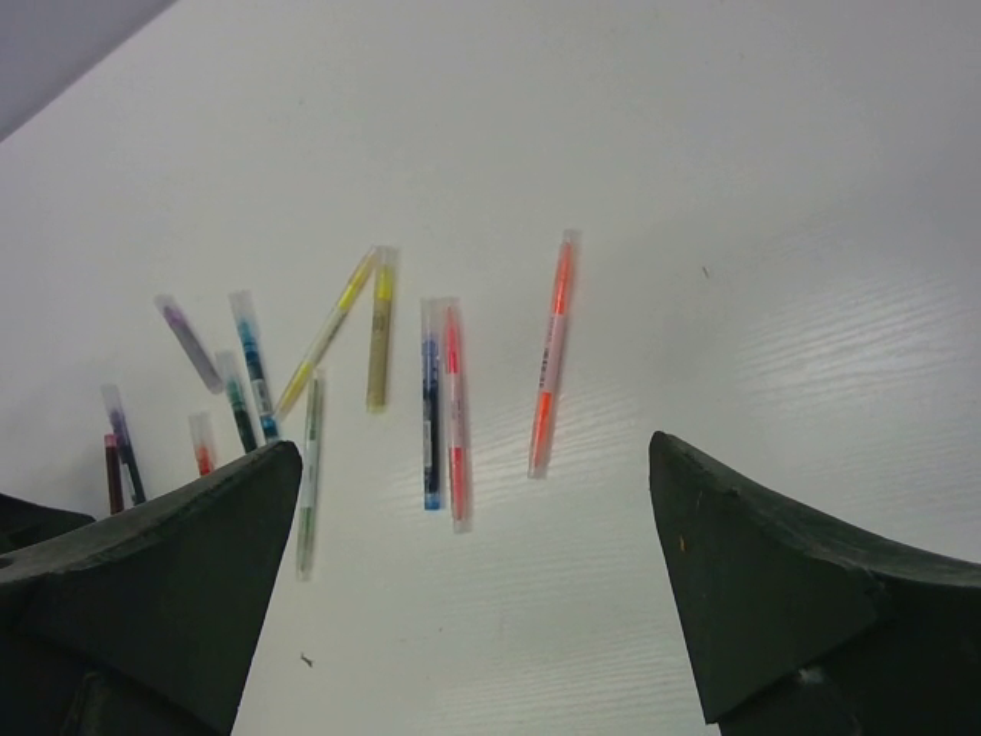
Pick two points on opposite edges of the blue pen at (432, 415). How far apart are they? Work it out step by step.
Real span: about 14.0 cm
Opposite edges: (432, 299), (432, 509)
Apparent span = 509 - 299 = 210 px
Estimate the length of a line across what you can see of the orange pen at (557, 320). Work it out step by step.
Real span: about 15.4 cm
Opposite edges: (535, 478), (570, 230)
Apparent span = sqrt((570 - 535)^2 + (478 - 230)^2) = 250 px
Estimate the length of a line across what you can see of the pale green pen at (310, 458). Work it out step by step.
Real span: about 15.1 cm
Opposite edges: (303, 580), (316, 372)
Apparent span = sqrt((316 - 303)^2 + (580 - 372)^2) = 208 px
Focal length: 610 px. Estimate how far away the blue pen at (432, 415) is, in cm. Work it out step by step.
Distance = focal length * real span / apparent span = 610 * 14.0 / 210 = 40.7 cm
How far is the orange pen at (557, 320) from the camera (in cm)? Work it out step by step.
Distance = focal length * real span / apparent span = 610 * 15.4 / 250 = 37.6 cm
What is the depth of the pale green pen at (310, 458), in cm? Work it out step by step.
Distance = focal length * real span / apparent span = 610 * 15.1 / 208 = 44.3 cm
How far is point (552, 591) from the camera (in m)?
0.354
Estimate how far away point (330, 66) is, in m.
0.489
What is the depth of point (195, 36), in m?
0.575
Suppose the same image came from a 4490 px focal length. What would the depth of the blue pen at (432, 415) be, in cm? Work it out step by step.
Distance = focal length * real span / apparent span = 4490 * 14.0 / 210 = 299.3 cm
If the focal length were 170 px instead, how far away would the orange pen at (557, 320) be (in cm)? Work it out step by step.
Distance = focal length * real span / apparent span = 170 * 15.4 / 250 = 10.5 cm
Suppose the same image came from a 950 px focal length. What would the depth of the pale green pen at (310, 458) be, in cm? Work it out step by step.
Distance = focal length * real span / apparent span = 950 * 15.1 / 208 = 69.0 cm
